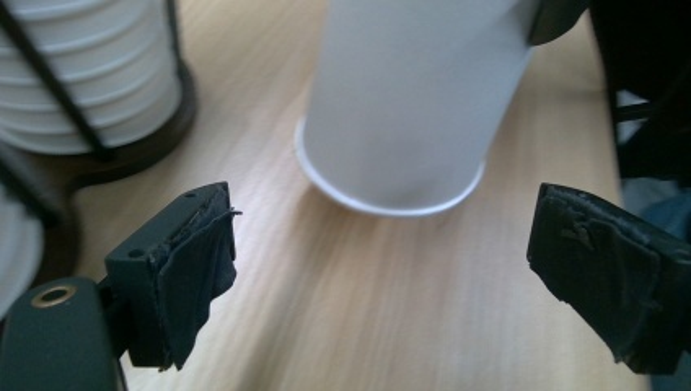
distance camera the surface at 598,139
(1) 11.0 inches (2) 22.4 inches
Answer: 1
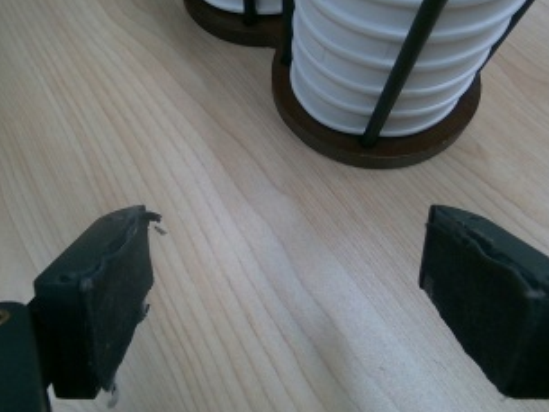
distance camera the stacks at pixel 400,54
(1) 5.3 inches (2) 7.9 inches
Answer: 1
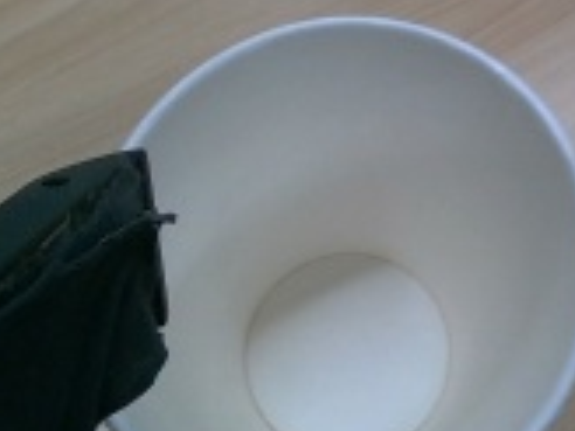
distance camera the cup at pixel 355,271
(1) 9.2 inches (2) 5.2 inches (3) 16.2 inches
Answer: 1
